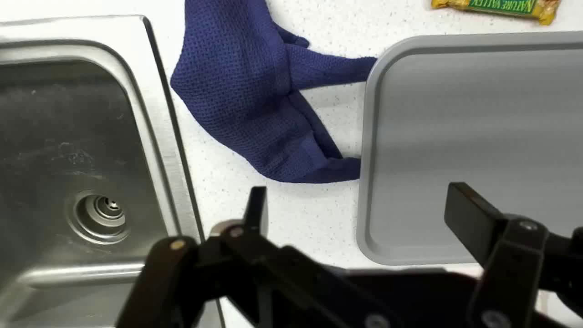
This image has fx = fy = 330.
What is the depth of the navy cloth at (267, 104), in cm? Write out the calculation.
Actual size ≈ 15.6 cm
Edges: (258, 171), (279, 26)
Apparent size = √((279 − 258)² + (171 − 26)²) = 147 px
Distance from the camera = focal length × actual size ÷ apparent size = 330 × 15.6 ÷ 147 = 35.0 cm
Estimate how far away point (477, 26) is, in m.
0.35
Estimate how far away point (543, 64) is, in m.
0.37
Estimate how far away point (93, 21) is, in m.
0.34
